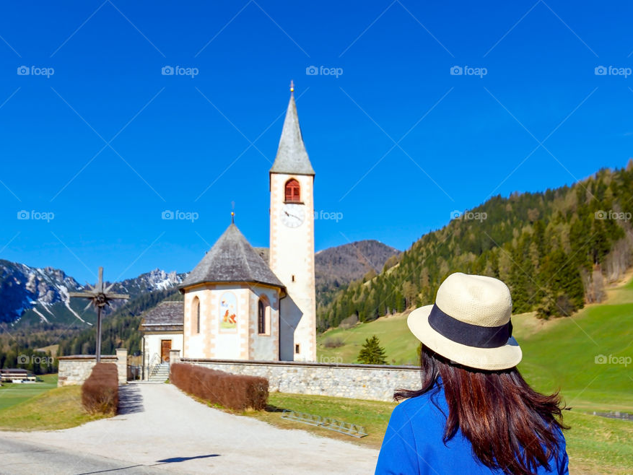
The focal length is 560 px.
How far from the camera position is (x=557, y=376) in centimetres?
4848

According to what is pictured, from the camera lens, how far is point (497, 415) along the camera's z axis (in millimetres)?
2484

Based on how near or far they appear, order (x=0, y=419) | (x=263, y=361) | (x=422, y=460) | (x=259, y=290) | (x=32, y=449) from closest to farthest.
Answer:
(x=422, y=460), (x=32, y=449), (x=0, y=419), (x=263, y=361), (x=259, y=290)

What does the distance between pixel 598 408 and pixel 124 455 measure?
27.7 m

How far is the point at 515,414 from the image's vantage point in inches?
98.5

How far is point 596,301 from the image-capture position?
70.7m

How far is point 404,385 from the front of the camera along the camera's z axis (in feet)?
84.0

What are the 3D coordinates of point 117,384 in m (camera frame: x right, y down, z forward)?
(-7.35, 5.42, 20.76)

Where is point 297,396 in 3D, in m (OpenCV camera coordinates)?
(-0.91, 7.66, 27.18)

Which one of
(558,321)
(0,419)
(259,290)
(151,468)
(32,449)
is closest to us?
(151,468)

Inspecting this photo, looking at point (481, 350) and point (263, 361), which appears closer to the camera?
point (481, 350)

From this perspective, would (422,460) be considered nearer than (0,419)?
Yes

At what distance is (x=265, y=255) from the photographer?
45.1 meters

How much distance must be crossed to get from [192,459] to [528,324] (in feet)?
205

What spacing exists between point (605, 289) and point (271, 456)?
70.5 metres

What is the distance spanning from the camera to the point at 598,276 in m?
71.5

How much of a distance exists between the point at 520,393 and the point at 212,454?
1132cm

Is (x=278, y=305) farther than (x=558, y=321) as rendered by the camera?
No

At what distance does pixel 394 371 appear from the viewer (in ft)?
86.2

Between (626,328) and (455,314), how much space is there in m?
61.7

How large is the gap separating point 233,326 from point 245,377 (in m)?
15.3

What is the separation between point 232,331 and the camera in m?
35.5

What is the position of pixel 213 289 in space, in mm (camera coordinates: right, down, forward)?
(-6636, 3314, 36210)
